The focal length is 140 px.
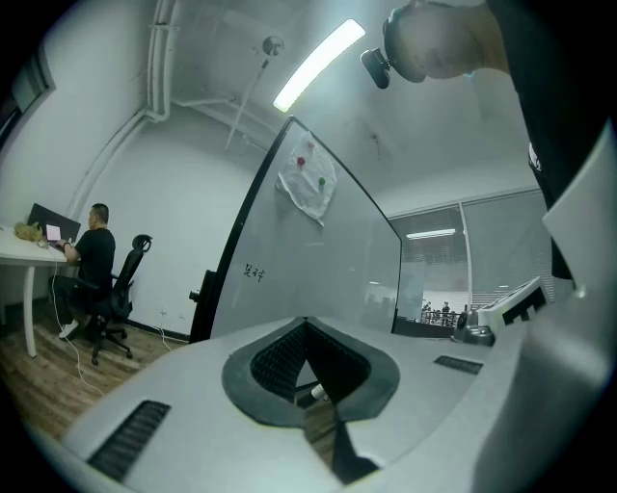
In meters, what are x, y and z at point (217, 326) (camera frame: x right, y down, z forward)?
(-0.182, 0.164, 0.246)

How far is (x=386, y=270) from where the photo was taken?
816mm

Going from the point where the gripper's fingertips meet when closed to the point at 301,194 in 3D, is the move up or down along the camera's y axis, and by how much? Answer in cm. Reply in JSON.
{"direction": "up", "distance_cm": 20.9}

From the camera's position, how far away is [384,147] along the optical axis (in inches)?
76.55

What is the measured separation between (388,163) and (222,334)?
298.8 cm

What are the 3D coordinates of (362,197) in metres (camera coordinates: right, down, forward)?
(0.278, -0.242, 0.672)

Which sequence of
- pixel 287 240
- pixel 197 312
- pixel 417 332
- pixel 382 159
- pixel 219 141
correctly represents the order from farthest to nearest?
pixel 382 159 → pixel 219 141 → pixel 417 332 → pixel 287 240 → pixel 197 312

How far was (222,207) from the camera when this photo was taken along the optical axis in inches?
75.25

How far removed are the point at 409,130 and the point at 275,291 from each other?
2689 mm

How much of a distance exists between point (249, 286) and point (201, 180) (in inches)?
87.26

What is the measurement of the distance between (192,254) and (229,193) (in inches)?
41.20

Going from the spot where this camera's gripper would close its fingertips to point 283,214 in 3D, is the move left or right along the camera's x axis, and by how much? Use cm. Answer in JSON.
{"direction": "left", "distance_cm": 6.8}

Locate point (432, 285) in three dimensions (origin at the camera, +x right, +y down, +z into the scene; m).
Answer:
(1.394, 0.434, 1.291)

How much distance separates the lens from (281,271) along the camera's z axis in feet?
1.17

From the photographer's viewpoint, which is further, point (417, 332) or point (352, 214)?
point (417, 332)

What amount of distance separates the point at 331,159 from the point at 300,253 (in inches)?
16.15

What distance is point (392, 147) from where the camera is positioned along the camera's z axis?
188.1cm

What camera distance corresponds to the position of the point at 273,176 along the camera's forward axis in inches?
14.03

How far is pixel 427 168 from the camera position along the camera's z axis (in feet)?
5.33

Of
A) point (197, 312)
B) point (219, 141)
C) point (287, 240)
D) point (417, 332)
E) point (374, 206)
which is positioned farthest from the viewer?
point (219, 141)

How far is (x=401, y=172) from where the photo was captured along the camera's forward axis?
6.342 ft

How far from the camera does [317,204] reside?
0.46 metres

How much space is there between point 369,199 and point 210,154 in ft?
7.84

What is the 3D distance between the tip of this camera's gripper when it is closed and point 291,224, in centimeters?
30.3

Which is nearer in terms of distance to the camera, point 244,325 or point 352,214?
point 244,325

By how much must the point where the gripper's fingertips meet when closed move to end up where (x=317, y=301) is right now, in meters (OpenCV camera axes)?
(0.025, 0.118, 0.320)
